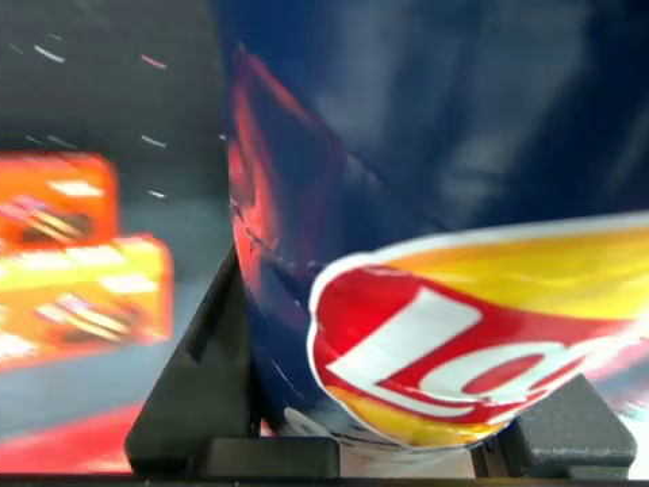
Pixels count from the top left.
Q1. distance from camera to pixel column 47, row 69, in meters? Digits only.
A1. 0.45

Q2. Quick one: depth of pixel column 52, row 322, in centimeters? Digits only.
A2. 38

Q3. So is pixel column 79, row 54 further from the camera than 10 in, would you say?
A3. Yes

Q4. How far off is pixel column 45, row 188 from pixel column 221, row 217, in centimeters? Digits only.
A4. 20

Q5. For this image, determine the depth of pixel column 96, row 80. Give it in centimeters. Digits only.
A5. 47

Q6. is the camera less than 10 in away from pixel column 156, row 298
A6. No

